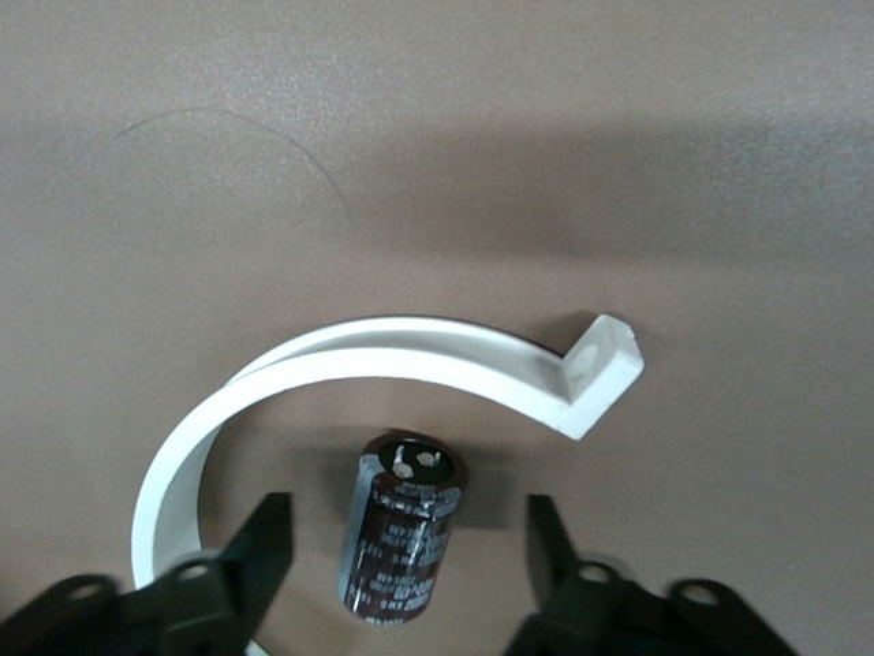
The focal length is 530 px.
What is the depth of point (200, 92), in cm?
13.3
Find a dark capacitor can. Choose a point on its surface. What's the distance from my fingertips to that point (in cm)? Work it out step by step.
Where the fingertips would meet: at (408, 534), depth ≈ 16.4 cm
Dark capacitor can: at (403, 545), depth ≈ 13.8 cm
Forward = object depth - fingertip depth = 13.8 - 16.4 = -2.6 cm
Right of the fingertips ≈ 0.0 cm
Down from the fingertips ≈ -0.7 cm
Total distance = sqrt(forward^2 + right^2 + down^2) = sqrt((-2.6)^2 + 0.0^2 + (-0.7)^2) = 2.7 cm
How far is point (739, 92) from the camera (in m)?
0.12
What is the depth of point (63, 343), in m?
0.16
